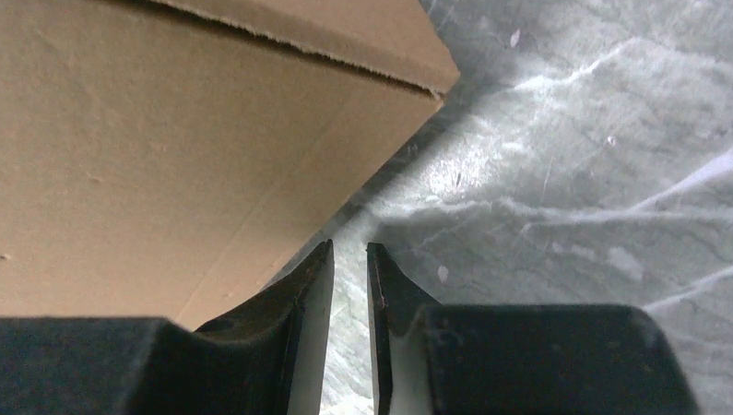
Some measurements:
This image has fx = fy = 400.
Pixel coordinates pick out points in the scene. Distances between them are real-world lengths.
(1) Length of the straight line joining the point at (337, 77) and the point at (394, 245)?
Solution: 84 mm.
(2) How far back from the lens is the point at (321, 56)?
Solution: 72 mm.
(3) Please estimate how far the point at (718, 376) lies from the point at (321, 56).
Solution: 112 mm.
(4) What's the distance to the point at (337, 77) from the camera position?
Solution: 76 mm.
(5) Along the viewing direction, how far away is the point at (394, 245)?
Solution: 149 mm.
(6) What's the distance from my viewpoint to the point at (305, 296)?
Solution: 89 mm.
(7) Depth reading at the point at (617, 289)?
Solution: 100 mm.
